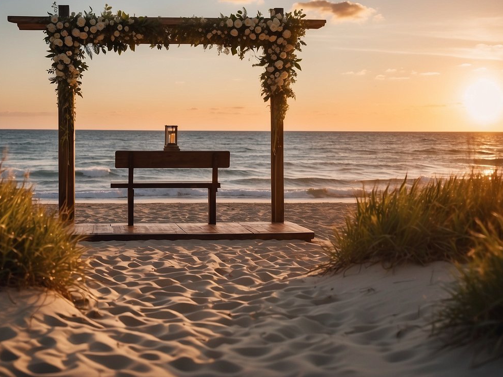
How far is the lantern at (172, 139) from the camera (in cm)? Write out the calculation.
Edge pixels: (171, 125), (171, 150)
Physical size ≈ 37.9 cm
Size in pixels = 150 − 125 = 25 px
Focal length ≈ 510 px
Distance = focal length × physical size / size in pixels = 510 × 37.9 / 25 = 773.2 cm
